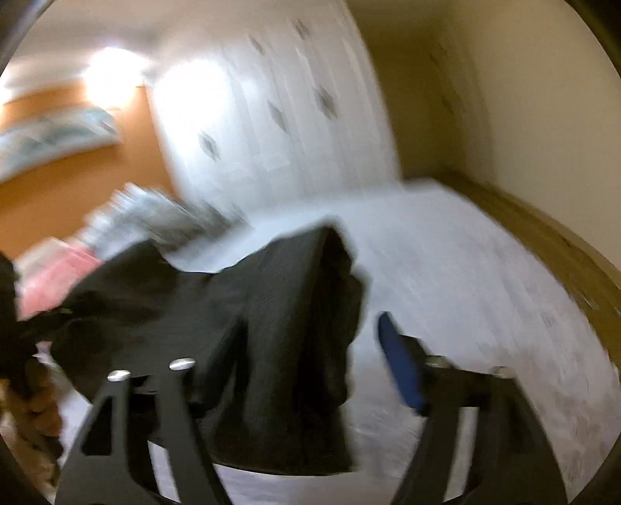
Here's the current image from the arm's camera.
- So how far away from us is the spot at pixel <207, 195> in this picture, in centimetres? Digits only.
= 248
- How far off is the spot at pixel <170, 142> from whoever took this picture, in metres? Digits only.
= 2.19
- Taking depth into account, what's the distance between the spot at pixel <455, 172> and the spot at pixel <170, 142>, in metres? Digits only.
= 4.16
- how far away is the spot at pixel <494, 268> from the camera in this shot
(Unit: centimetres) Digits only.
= 54
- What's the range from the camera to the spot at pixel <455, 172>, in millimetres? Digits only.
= 3280
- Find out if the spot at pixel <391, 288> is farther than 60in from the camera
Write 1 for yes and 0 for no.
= 0
